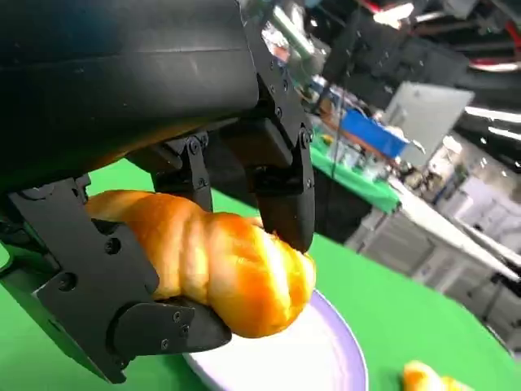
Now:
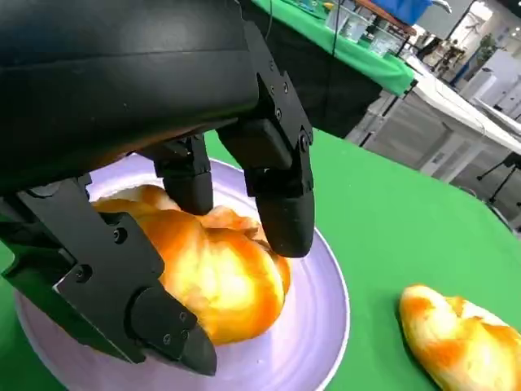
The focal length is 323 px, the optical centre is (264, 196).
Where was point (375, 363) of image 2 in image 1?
out of view
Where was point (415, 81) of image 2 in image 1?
[400, 203]
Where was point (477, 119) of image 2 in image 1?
[456, 235]
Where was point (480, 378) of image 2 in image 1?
out of view
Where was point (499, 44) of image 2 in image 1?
[471, 171]
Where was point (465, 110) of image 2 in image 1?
[446, 227]
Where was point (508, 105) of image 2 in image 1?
[487, 225]
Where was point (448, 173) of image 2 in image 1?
[439, 286]
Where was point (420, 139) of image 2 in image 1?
[409, 252]
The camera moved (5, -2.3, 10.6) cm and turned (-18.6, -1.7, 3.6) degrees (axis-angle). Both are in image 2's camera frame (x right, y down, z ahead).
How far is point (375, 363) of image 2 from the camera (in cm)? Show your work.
Same point in image 1: out of view, so can't triangulate
Estimated depth ≈ 22.0 cm
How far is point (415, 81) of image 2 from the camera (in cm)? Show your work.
Same point in image 1: (400, 203)
Lens distortion: small
With the camera's turn undone = (400, 203) rotated by (18.6, 1.7, -3.6) degrees = (416, 85)
Parallax in y = 85 - 81 = 4 px, too small to triangulate
Estimated depth ≈ 90.2 cm
